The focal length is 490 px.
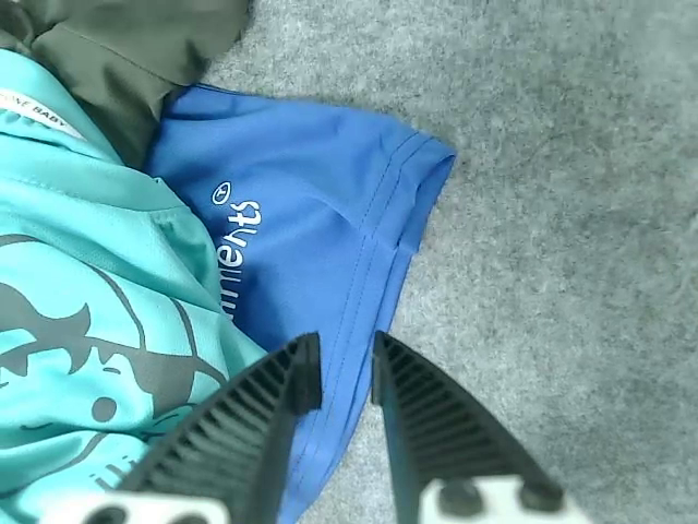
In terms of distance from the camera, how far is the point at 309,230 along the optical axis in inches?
9.24

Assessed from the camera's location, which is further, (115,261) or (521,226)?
(521,226)

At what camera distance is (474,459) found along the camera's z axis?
0.09 m

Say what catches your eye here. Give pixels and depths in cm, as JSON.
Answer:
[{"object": "blue shirt", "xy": [317, 209], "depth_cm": 22.6}, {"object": "dark shirt", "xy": [121, 45], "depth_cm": 21.3}, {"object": "teal shirt", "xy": [88, 284], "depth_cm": 19.2}]

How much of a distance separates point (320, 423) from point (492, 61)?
197mm

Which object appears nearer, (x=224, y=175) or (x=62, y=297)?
(x=62, y=297)

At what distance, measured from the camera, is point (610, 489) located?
0.826ft

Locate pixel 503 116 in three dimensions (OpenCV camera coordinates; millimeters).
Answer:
(74, -69, 234)

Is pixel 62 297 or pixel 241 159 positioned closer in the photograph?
pixel 62 297

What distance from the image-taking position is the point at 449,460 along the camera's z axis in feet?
0.28

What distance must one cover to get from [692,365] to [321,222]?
0.631 ft

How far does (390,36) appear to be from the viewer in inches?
9.22

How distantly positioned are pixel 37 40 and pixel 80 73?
0.093 ft

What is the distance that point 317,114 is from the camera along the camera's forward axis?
229 mm

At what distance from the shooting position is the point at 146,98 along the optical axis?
0.744 feet

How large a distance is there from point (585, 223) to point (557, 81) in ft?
0.22

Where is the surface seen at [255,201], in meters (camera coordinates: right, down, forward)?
(-0.044, -0.030, 0.237)

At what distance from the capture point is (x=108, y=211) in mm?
193
